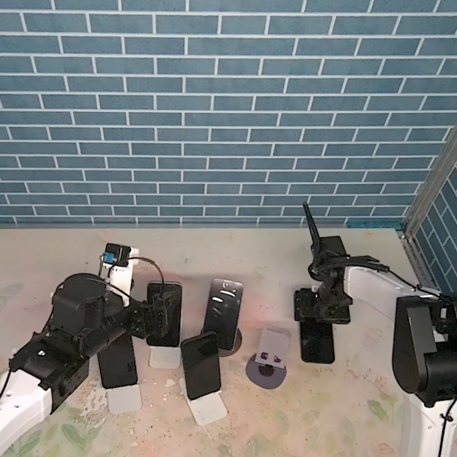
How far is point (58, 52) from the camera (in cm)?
91.4
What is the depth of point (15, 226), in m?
1.288
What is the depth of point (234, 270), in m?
1.150
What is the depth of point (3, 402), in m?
0.513
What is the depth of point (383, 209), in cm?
125.4
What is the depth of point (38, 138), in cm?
107.0
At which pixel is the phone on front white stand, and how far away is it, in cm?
(203, 376), 90.1 cm
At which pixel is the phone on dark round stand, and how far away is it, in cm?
(224, 309), 95.3 cm
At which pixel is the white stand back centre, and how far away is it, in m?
(166, 357), 0.980 m
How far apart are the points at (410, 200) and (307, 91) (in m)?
0.476
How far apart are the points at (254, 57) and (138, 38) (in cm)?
23.7
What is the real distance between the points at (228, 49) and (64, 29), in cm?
32.4
